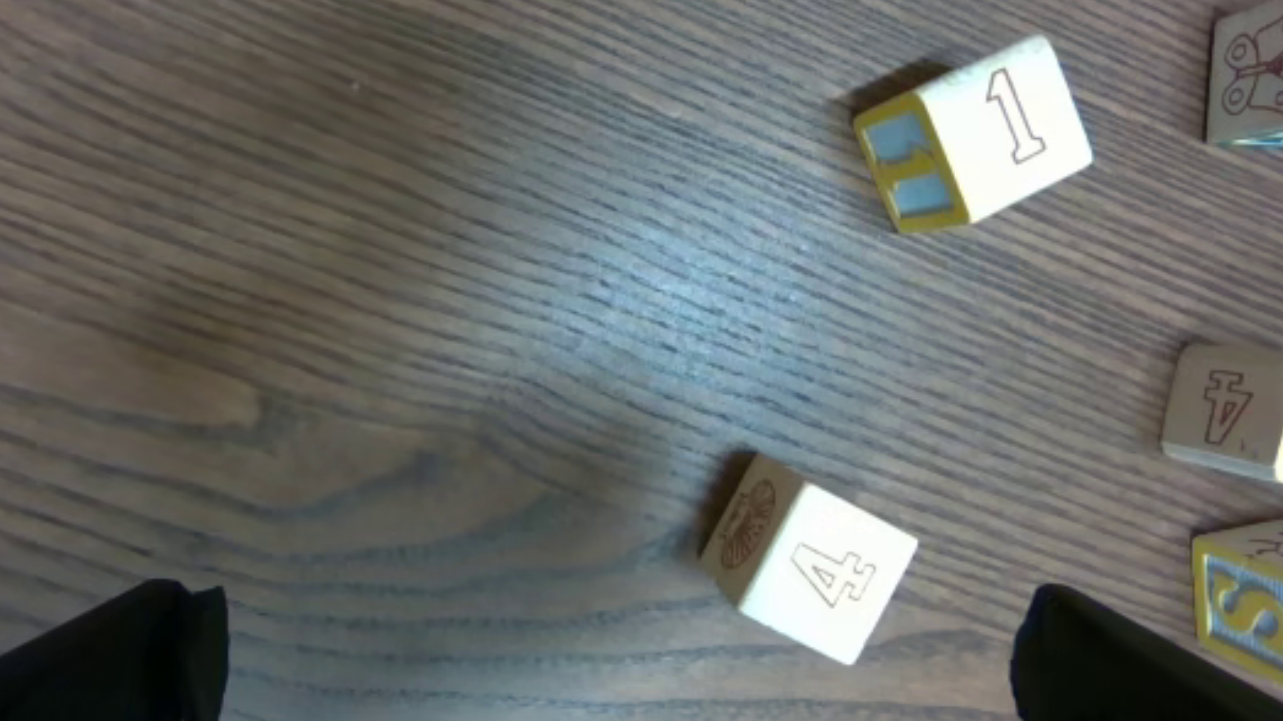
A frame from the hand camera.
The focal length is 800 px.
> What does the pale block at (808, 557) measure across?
about 3.9 cm
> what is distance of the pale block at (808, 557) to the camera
about 16.2 cm
